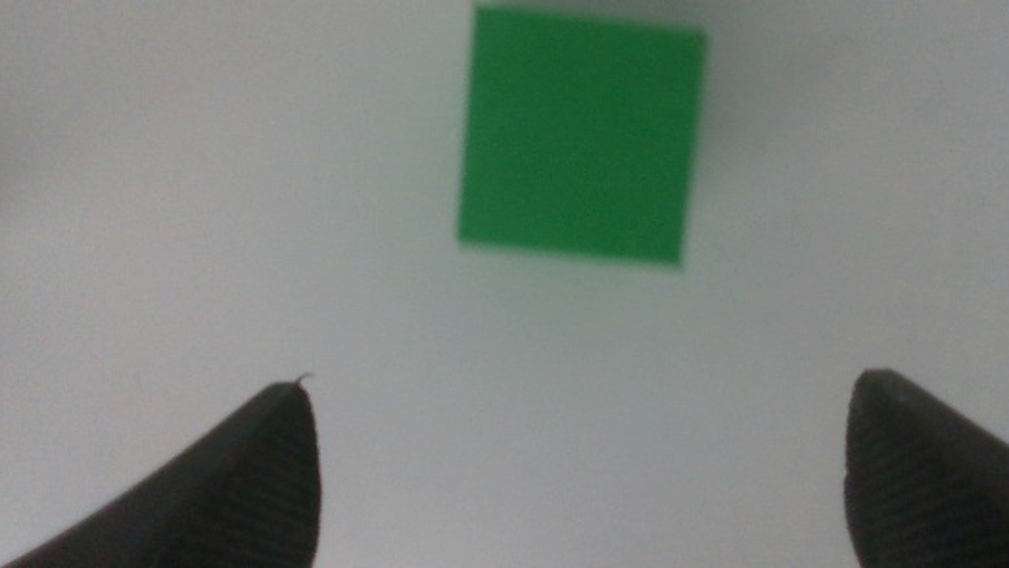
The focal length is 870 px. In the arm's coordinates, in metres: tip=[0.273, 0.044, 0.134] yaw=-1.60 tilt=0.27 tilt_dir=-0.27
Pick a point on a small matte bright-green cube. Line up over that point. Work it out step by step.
Small matte bright-green cube: at (582, 81)
Where the gripper would land: (542, 277)
Offset right in the picture ≈ 0.008 m
Offset up in the picture ≈ 0.051 m
Picture right, in the arm's axes = (cos(yaw), sin(yaw)) = (cos(-1.60), sin(-1.60)) = (-0.029, -1.000)
Picture up, in the arm's axes = (-sin(yaw), cos(yaw)) = (1.000, -0.029)
Move = offset right × picture right + offset up × picture up = 0.008 × (-0.029, -1.000) + 0.051 × (1.000, -0.029) = (0.051, -0.009) m
New position = tip + move = (0.273, 0.044) + (0.051, -0.009) = (0.324, 0.035) m
Distance to move = √(0.051² + (-0.009)²) = 0.052 m
Lined up to begin with (within 0.02 m)? 0.052 ≥ 0.02, so no
